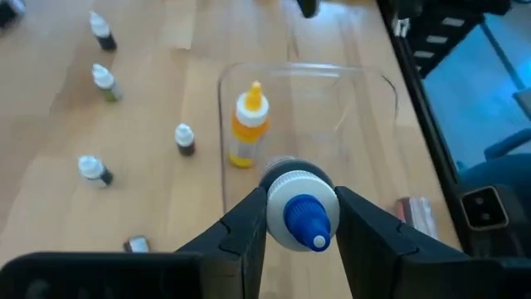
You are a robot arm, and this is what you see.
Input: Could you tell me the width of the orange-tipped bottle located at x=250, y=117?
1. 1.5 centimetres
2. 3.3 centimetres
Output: 2.
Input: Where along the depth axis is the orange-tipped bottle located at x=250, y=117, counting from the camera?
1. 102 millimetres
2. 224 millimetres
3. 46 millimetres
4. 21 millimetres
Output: 2.
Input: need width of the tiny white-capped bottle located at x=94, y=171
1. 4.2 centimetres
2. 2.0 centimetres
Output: 2.
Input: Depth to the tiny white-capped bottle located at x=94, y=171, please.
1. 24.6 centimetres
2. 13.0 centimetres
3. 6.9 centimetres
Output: 1.
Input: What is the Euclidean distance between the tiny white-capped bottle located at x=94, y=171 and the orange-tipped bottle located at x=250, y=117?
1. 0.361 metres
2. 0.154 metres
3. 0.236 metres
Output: 2.
